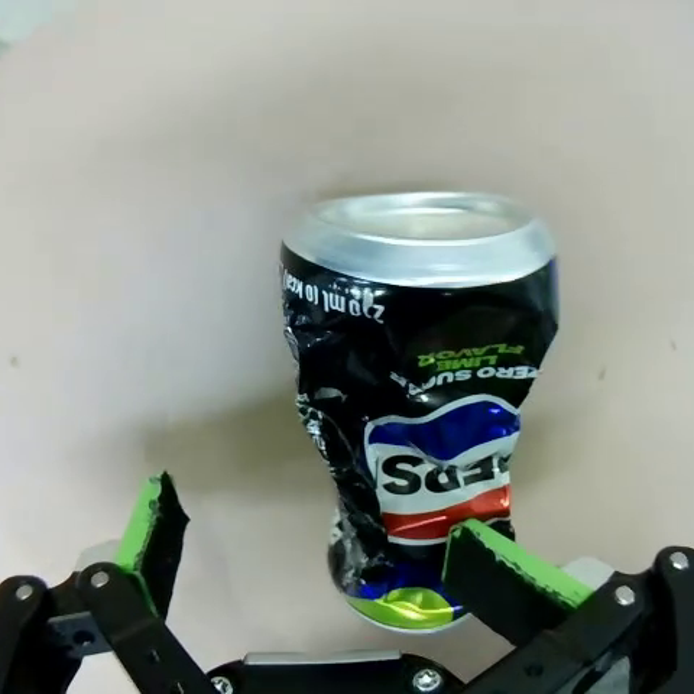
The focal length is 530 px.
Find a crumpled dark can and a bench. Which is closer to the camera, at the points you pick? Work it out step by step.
Crumpled dark can: at (424, 405), depth ~ 10.6 cm
Bench: at (62, 291), depth ~ 14.2 cm
Comparison: 10.6 < 14.2
Closer: crumpled dark can
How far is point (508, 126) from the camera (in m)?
0.13
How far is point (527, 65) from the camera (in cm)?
12.9
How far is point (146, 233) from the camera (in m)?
0.14
